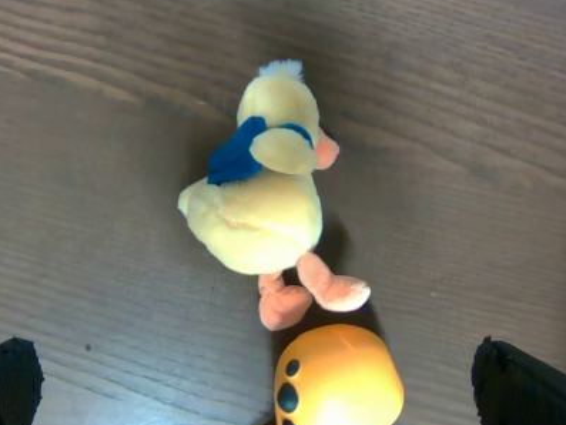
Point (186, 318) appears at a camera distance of 28 centimeters.
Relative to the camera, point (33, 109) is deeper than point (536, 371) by 21 centimeters.
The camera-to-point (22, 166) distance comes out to 28 centimeters.
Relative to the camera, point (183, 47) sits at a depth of 30 centimeters.
